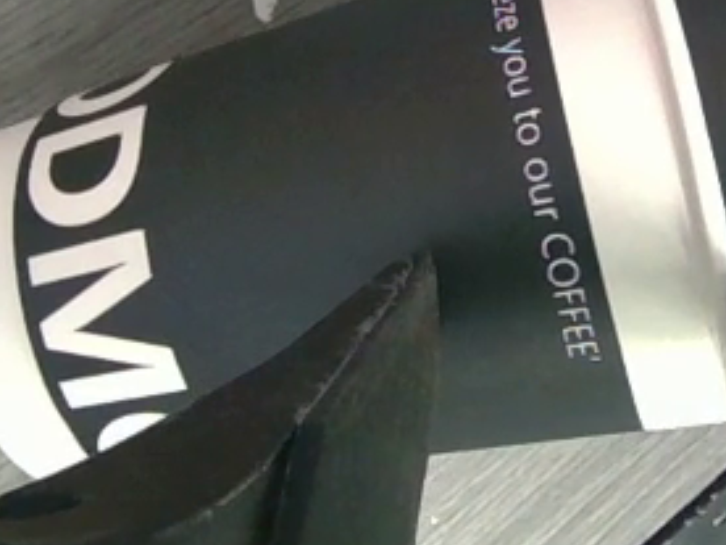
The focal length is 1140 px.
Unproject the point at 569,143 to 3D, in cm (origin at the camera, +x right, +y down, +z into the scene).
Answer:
(2.6, -1.6, 14.1)

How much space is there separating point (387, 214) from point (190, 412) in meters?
0.06

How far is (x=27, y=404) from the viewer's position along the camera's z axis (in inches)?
7.00

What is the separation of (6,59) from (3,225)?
5.1cm

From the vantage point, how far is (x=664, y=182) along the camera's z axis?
13.7 centimetres

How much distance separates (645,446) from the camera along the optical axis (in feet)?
1.02

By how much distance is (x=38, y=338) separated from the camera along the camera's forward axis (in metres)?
0.17

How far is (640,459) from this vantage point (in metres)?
0.31

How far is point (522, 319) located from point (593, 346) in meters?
0.01

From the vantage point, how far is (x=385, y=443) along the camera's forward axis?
11.7cm

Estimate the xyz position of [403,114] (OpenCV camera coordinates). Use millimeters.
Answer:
(6, -21, 151)

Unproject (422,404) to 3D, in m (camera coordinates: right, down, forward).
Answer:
(0.008, 0.015, 0.138)

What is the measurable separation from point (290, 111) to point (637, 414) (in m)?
0.06

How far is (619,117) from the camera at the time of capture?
0.14 meters

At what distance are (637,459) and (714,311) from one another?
0.18m

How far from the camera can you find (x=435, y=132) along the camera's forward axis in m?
0.15

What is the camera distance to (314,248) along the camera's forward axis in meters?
0.16
